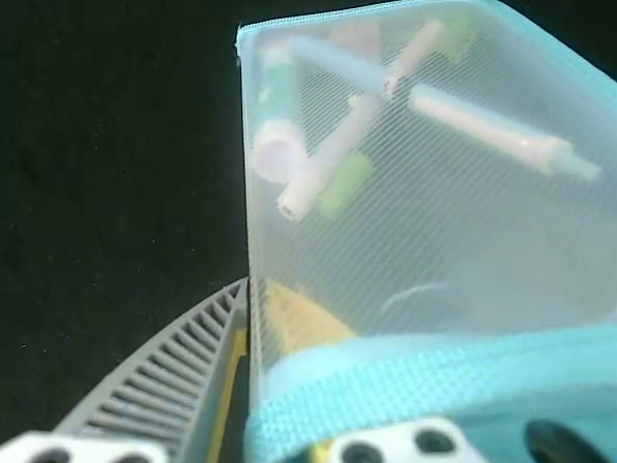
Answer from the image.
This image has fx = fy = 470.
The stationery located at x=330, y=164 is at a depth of 20.1 cm.
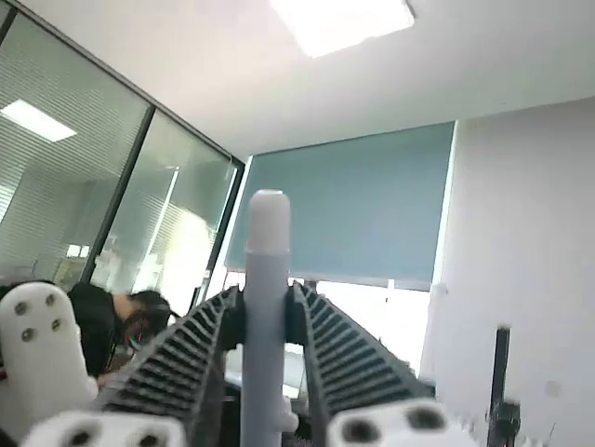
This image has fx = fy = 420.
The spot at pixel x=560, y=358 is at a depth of 179.9 cm.
